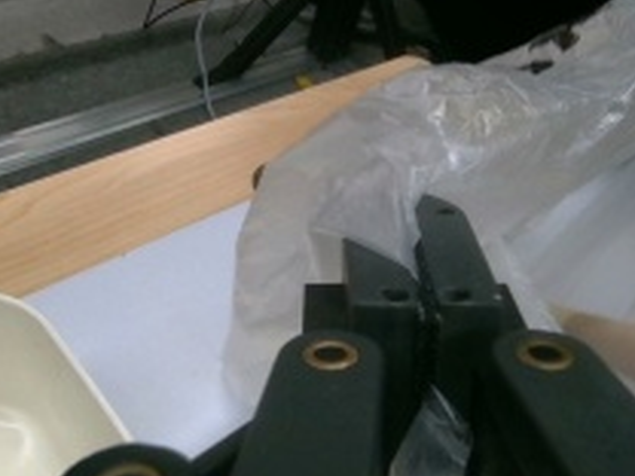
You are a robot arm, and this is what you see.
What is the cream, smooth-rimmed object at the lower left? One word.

Container

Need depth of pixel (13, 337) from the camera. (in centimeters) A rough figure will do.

roughly 29 cm

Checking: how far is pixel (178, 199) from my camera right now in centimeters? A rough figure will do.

roughly 48 cm

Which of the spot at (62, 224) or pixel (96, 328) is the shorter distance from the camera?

pixel (96, 328)

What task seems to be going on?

Gripping a plastic bag

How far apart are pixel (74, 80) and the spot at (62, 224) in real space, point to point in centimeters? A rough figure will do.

roughly 107 cm

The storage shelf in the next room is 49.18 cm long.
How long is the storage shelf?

The storage shelf is 49.18 cm long.

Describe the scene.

A black two-jawed gripper is pinching a crinkly, see-through plastic bag over a white surface with a light wood edge. Part of a cream container shows at the lower left. Behind the wood edge are a grey floor, a metal rail, cables and dark leg-like supports.

